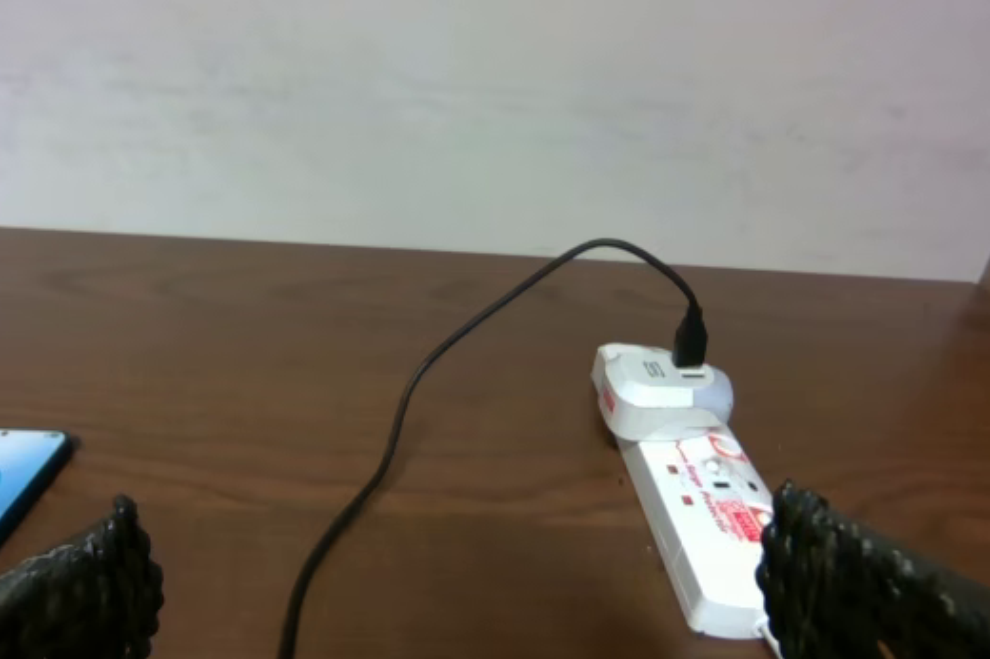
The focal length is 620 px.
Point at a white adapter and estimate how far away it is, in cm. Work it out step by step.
Location: (665, 402)
Edge pixels: (645, 347), (759, 627)
Apparent size = √((759 - 645)² + (627 - 347)²) = 302 px
Actual size ≈ 15.5 cm
Depth = focal length × actual size / apparent size = 620 × 15.5 / 302 = 31.8 cm
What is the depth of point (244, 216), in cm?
60.7
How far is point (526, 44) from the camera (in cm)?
52.8
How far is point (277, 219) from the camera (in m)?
0.610
